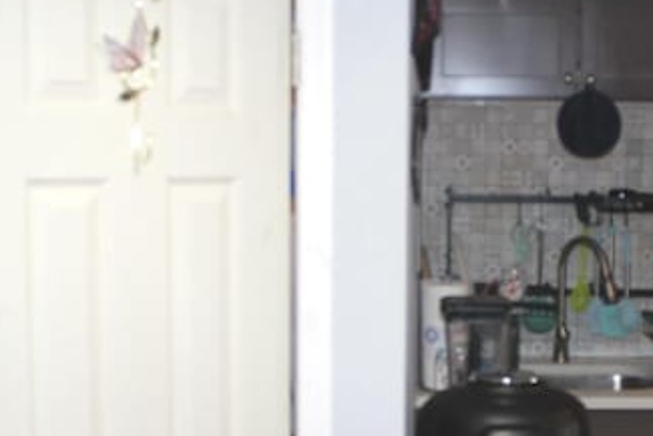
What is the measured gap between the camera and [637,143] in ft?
11.3

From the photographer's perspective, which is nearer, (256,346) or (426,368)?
(256,346)

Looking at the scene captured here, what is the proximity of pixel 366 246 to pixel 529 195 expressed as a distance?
1.65 m

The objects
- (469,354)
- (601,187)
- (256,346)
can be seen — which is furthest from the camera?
(601,187)

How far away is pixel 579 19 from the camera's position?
3.17m

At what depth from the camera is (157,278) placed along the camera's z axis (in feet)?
5.59

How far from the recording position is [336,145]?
6.19ft

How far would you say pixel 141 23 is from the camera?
1.65 meters

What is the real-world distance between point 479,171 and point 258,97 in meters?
1.81

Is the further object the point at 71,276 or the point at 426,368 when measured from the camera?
the point at 426,368

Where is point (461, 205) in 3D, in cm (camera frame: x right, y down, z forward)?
(46, -4, 348)

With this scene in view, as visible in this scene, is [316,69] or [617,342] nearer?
[316,69]

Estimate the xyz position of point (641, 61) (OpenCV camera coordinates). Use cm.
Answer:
(99, -49, 316)

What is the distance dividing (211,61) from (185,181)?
0.21 meters

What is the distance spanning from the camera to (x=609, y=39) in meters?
3.17

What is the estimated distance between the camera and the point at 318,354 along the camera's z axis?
6.22 feet

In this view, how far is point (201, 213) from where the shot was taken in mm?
1744

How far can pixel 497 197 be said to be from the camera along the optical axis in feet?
11.3

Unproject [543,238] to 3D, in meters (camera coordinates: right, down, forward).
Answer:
(0.75, 0.07, 3.47)

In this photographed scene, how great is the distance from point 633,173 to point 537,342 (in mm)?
669

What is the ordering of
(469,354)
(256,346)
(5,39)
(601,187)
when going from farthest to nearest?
(601,187)
(469,354)
(256,346)
(5,39)

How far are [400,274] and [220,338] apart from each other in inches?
14.3

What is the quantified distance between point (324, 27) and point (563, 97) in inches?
61.1
